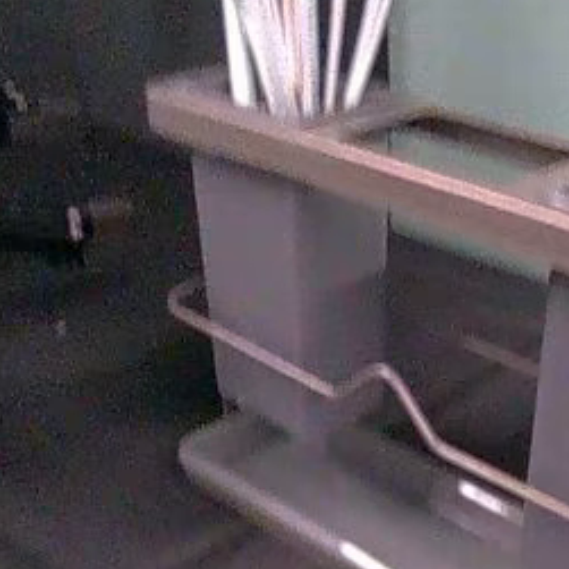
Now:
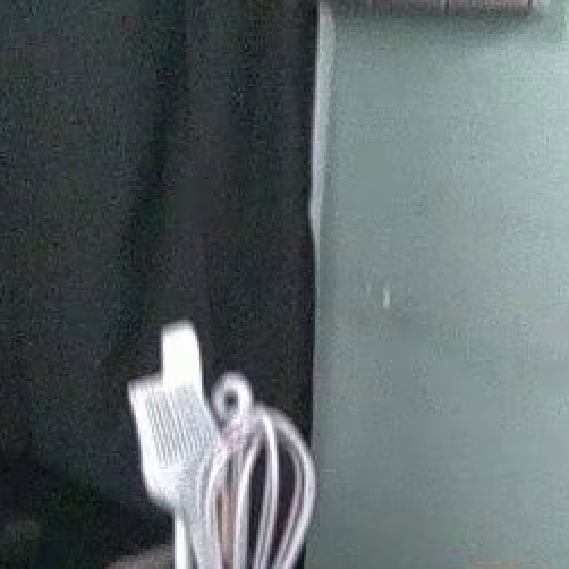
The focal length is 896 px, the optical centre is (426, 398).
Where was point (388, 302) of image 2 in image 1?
out of view
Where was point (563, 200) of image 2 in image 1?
out of view
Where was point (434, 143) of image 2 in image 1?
out of view
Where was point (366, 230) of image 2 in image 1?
out of view
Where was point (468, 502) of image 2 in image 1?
hidden
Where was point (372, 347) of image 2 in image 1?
out of view
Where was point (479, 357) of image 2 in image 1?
out of view
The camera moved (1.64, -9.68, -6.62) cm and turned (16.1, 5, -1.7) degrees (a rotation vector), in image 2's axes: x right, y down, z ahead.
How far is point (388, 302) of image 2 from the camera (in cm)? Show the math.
In image 1: out of view, so can't triangulate
Estimated depth: about 96.2 cm
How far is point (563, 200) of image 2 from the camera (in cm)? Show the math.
In image 1: out of view, so can't triangulate
Estimated depth: about 82.6 cm
